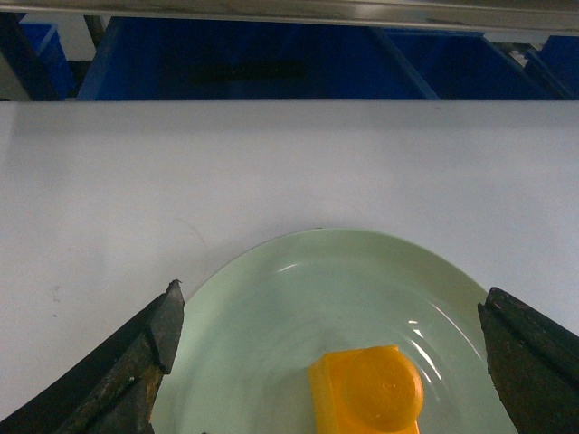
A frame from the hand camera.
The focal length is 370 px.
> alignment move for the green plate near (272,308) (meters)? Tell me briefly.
0.02 m left and 0.06 m down, roughly.
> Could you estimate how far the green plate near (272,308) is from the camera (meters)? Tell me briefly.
Looks like 0.18 m.
